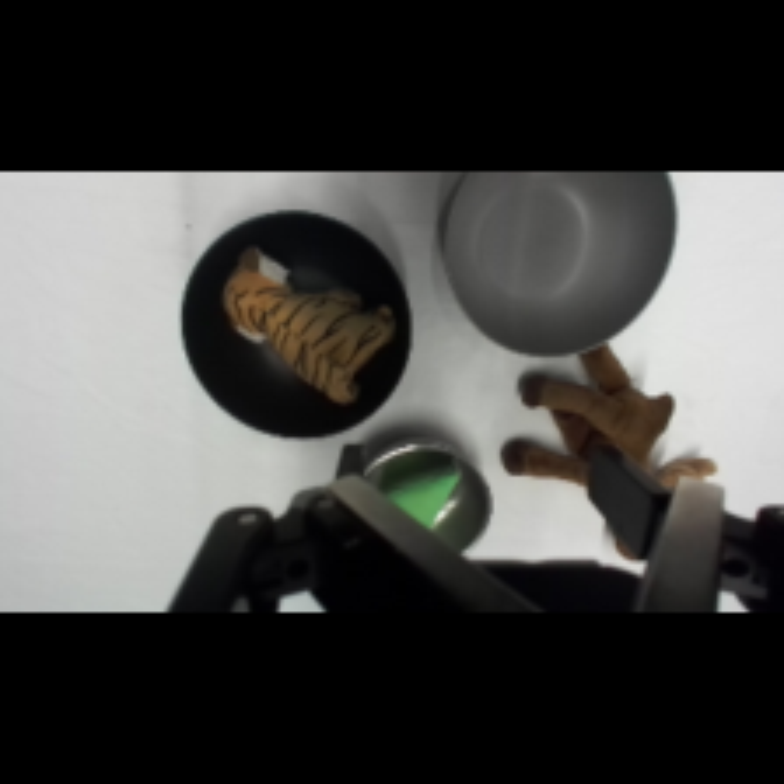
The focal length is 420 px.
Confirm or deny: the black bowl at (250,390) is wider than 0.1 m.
yes
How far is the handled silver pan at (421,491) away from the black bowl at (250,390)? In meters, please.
0.17
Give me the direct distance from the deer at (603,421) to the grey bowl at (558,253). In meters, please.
0.15
